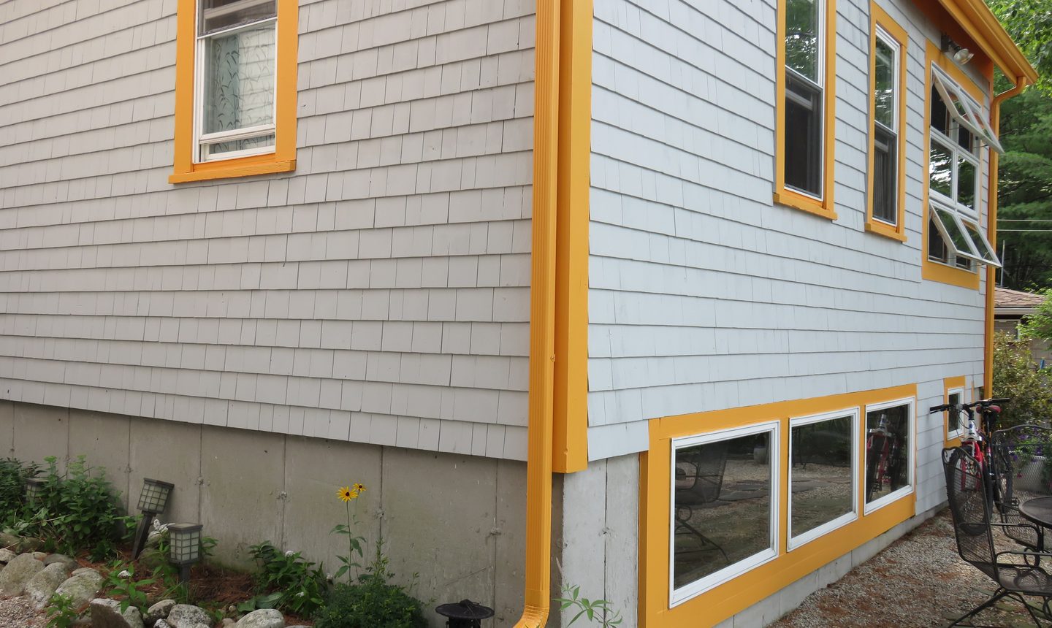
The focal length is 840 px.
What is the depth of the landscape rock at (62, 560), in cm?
521.5
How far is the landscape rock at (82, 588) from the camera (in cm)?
480.1
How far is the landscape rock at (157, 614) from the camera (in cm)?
439.5
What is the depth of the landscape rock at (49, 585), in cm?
492.6
